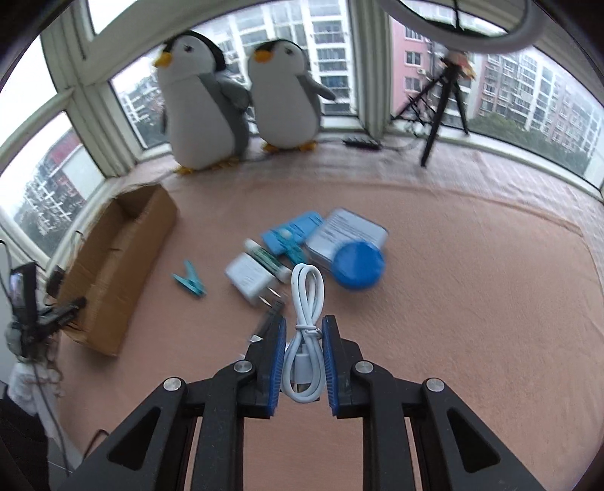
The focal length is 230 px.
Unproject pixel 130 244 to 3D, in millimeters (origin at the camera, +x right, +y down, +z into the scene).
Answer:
(-226, -24, 243)

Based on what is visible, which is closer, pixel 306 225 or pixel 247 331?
pixel 247 331

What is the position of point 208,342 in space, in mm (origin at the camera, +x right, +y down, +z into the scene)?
(-100, 84, 221)

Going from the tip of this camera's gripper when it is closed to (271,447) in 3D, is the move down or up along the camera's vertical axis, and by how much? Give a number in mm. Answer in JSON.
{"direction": "down", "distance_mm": 127}

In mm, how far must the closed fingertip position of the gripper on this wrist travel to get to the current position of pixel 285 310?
104

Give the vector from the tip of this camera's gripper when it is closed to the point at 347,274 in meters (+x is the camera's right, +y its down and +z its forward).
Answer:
(0.037, -0.026, 0.069)

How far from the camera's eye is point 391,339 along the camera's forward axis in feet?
0.650

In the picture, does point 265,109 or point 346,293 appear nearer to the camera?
point 346,293

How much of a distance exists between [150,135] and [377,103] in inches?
24.63

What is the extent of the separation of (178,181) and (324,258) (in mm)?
381

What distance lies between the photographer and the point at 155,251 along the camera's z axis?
29.6 cm

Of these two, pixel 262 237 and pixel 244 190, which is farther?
pixel 244 190

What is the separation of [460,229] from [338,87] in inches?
14.09

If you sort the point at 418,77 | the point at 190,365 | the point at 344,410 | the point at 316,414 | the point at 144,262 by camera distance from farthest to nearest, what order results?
the point at 418,77
the point at 144,262
the point at 190,365
the point at 316,414
the point at 344,410

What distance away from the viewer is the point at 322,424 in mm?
165

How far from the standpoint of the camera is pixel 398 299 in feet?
0.718

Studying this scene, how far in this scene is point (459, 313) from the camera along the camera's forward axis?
197mm

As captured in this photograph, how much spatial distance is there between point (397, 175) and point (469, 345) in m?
0.265

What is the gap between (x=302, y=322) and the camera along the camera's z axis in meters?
0.112

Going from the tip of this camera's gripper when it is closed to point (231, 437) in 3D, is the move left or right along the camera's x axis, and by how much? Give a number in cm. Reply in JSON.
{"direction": "left", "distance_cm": 2.0}

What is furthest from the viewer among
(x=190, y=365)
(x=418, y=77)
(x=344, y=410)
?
(x=418, y=77)

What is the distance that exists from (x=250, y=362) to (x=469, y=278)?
9.80 inches

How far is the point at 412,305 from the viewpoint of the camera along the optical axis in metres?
0.212

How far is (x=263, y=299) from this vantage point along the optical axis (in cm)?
22.7

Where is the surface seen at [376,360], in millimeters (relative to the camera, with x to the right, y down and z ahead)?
(66, 88, 190)

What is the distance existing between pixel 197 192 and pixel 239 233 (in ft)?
0.512

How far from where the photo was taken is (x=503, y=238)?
0.767ft
